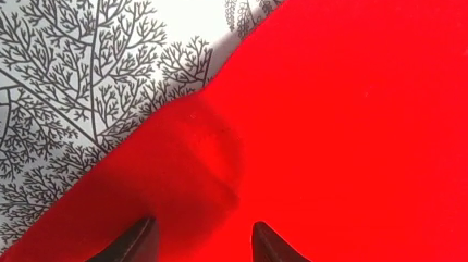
In gripper-forward terms, how far away is the red cloth at (381, 123) from the tips?
(1) 0.022 meters
(2) 0.038 meters
(2)

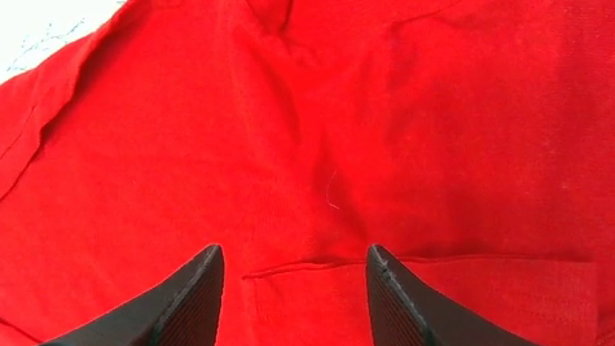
In gripper-forward terms, how far away is the red t-shirt at (451, 70) from the tips?
(1) 0.052 meters
(2) 0.093 meters
(3) 0.029 meters
(2)

